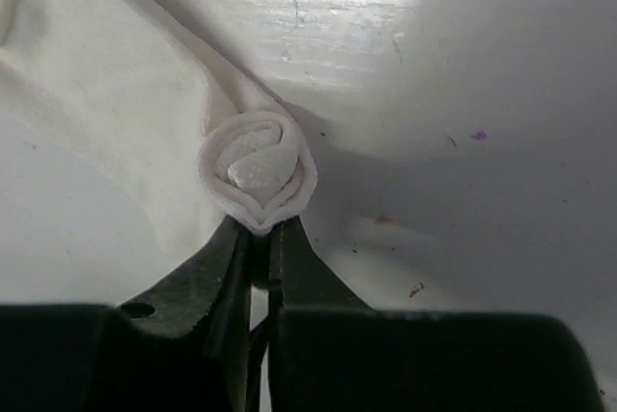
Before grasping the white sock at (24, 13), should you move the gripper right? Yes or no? no
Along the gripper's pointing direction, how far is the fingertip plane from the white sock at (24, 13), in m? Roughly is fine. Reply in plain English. Only counting the approach direction, the white sock at (24, 13) is forward of the fingertip plane by 0.06 m.
